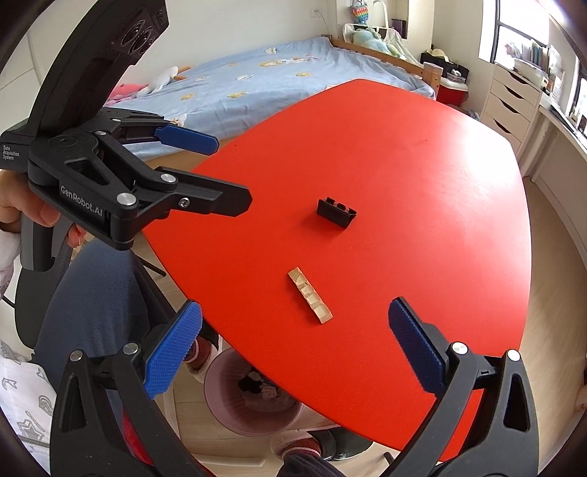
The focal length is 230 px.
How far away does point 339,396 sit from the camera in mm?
150

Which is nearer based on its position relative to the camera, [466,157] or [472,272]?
[472,272]

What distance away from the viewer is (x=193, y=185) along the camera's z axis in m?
0.101

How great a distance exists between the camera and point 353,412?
0.459 ft

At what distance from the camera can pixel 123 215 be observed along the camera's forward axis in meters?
0.069

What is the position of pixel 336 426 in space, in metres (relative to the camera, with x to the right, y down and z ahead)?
(0.116, 0.500, 0.436)

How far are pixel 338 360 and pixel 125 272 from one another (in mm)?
296

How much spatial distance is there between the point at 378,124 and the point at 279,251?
12.88 inches

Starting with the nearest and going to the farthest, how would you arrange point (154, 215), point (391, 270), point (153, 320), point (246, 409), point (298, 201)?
point (154, 215) → point (391, 270) → point (298, 201) → point (153, 320) → point (246, 409)

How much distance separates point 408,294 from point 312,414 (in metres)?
0.524

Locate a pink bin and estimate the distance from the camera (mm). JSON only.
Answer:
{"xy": [250, 396], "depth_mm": 497}

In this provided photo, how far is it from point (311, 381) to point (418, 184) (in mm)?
277

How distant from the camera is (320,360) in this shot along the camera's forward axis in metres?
0.170

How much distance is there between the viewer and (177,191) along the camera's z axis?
0.090m

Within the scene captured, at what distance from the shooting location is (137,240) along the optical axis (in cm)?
88.5

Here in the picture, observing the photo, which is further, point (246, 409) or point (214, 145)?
point (246, 409)

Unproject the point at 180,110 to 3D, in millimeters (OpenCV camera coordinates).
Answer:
(-435, -489, 692)

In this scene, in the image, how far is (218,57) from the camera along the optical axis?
1.191 meters
